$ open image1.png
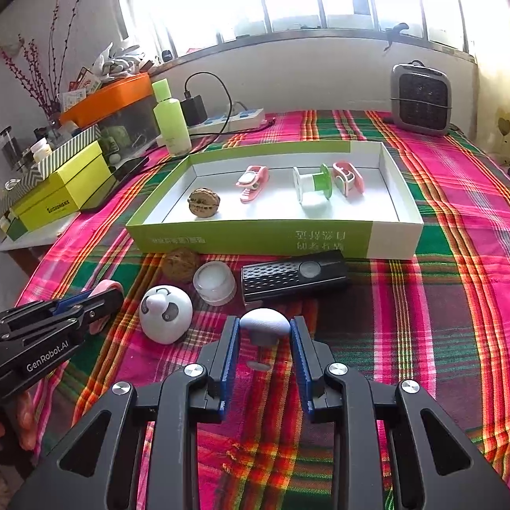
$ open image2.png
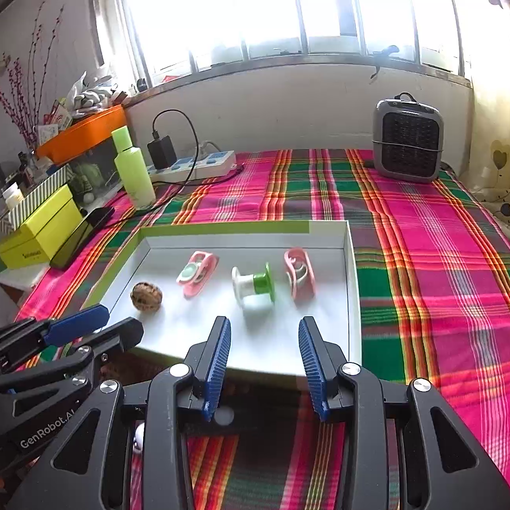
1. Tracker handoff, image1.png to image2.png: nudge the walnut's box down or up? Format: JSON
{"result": "down"}
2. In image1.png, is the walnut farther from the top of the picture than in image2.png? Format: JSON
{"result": "no"}
